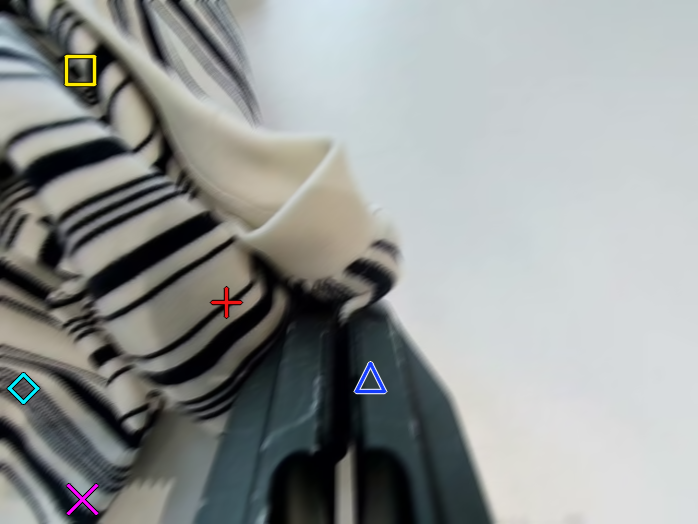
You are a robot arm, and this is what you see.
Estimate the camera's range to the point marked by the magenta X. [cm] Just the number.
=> 9.0
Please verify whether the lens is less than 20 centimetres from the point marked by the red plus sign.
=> yep
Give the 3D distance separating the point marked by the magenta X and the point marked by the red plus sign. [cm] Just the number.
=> 7.5
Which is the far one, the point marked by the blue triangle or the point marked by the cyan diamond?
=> point marked by the cyan diamond
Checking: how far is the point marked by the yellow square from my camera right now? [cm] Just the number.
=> 7.8
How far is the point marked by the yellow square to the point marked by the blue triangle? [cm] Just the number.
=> 9.8
